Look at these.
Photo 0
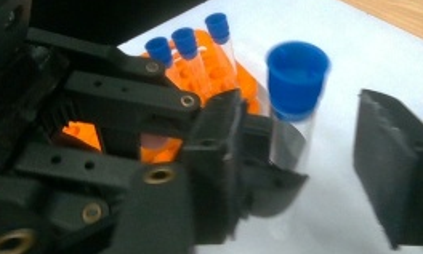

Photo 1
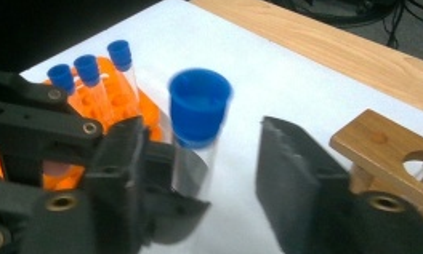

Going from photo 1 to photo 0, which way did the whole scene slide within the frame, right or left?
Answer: right
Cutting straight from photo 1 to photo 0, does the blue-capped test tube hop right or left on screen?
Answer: right
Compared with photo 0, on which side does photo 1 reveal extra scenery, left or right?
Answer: right
